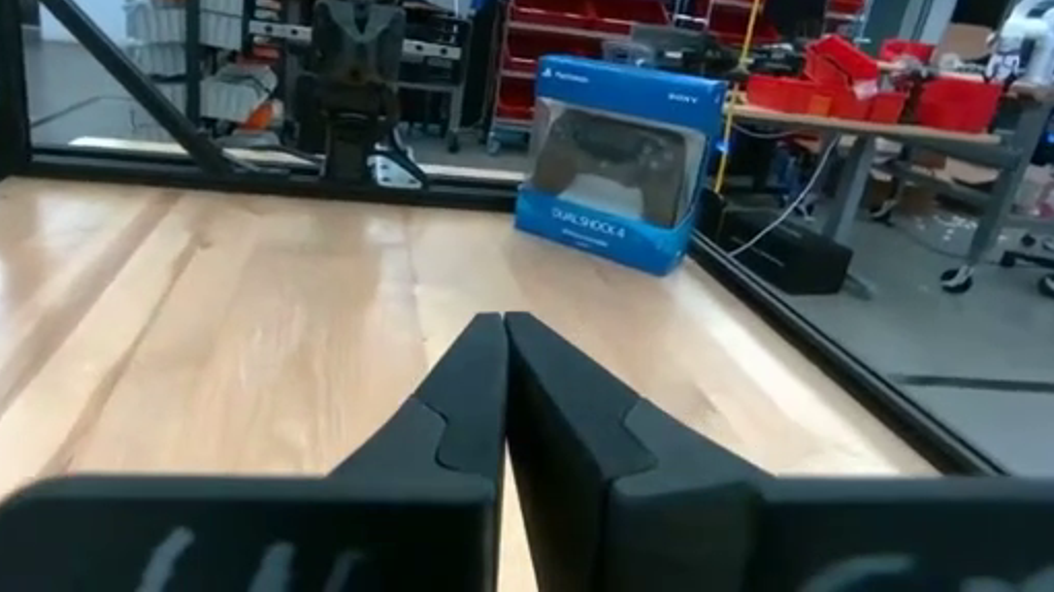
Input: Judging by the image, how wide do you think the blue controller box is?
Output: 6.6in
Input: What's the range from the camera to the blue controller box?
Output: 25.0in
